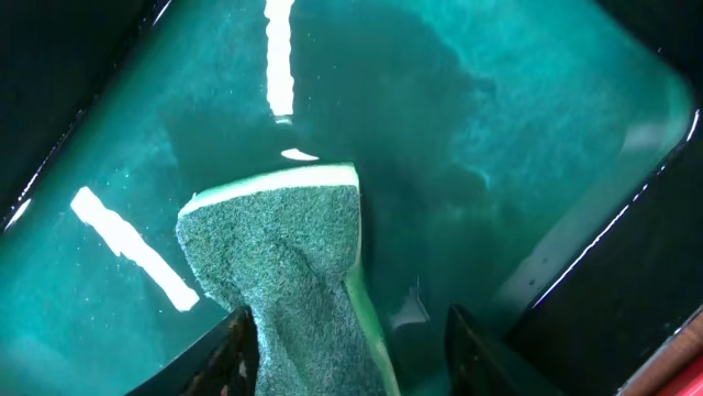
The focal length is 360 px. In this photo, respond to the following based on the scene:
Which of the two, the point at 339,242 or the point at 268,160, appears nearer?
the point at 339,242

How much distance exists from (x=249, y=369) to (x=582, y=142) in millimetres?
132

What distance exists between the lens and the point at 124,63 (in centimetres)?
12.6

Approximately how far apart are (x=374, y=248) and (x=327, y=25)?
0.082m

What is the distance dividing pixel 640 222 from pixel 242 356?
0.137 meters

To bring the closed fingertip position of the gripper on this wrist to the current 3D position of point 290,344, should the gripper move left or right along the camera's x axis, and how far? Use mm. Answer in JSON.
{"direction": "left", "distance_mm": 18}

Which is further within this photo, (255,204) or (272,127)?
(272,127)

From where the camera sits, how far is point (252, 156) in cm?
13.2

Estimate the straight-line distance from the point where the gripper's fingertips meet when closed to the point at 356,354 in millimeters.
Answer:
26

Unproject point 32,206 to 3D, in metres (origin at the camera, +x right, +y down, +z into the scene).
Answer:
(-0.122, 0.003, 0.135)

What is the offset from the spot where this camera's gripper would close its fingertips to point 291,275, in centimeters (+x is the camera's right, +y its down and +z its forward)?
(-1.7, -1.1, 1.0)

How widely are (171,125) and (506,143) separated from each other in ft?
0.403

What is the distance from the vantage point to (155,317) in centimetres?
13.9

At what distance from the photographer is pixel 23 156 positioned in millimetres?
122

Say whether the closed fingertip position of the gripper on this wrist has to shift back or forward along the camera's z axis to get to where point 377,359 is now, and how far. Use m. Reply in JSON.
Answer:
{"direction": "forward", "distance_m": 0.021}

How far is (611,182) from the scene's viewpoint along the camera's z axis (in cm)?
12.8

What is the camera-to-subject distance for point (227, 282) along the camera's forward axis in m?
0.107

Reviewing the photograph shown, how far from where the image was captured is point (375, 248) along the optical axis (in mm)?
134

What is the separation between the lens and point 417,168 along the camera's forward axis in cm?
13.0

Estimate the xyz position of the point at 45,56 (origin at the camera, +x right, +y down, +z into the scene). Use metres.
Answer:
(-0.092, -0.043, 0.106)

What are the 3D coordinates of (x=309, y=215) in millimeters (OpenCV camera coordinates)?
(-12, 5, 103)

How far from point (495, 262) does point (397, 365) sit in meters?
0.055

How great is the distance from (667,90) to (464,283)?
0.322 ft

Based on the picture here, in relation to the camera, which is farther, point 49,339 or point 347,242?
point 49,339

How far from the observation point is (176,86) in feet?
0.425
